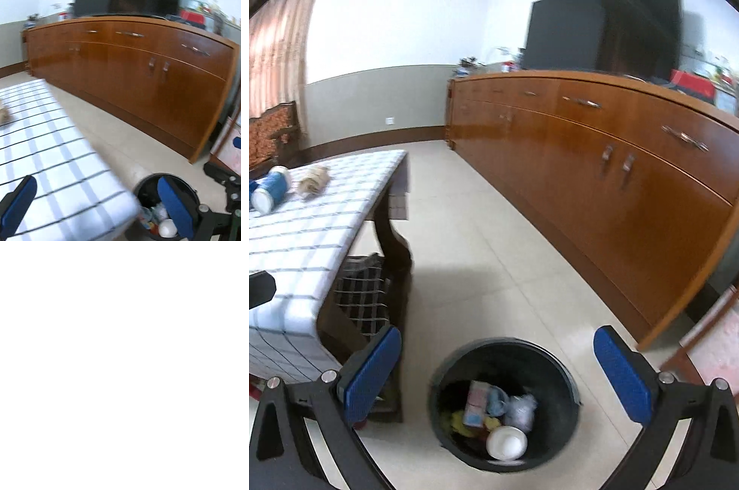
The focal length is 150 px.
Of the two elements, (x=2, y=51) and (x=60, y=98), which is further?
(x=2, y=51)

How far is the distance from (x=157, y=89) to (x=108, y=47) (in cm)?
45.0

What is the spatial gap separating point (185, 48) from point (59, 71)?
1.26 metres

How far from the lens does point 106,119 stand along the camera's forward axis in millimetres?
1155

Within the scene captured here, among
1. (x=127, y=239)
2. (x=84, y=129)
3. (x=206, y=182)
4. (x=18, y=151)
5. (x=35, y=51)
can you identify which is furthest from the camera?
(x=35, y=51)

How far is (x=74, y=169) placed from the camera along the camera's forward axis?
18.6 cm

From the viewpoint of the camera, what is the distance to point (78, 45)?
1.12m

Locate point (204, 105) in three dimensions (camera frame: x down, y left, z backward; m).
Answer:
(-0.090, -0.473, -0.723)

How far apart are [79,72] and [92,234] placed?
4.267 ft

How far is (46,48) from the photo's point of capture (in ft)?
4.66

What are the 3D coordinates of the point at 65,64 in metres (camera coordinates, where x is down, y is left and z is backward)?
(-0.567, 0.516, -1.317)

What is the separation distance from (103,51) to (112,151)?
0.71 metres

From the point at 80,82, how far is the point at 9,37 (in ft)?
5.93

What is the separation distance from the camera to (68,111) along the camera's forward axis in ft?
3.85

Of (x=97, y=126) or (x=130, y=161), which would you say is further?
(x=97, y=126)

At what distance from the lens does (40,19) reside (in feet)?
5.81

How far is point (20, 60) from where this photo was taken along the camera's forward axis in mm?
2042

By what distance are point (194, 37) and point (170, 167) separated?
74.4 cm

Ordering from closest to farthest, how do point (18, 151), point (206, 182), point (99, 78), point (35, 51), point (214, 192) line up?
point (18, 151), point (214, 192), point (206, 182), point (99, 78), point (35, 51)

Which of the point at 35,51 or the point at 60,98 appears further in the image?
the point at 35,51

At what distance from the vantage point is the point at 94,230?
0.412 ft

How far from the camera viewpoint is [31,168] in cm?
17.0

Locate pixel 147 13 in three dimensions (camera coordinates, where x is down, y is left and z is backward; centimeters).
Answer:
(-83.6, -25.1, -92.0)
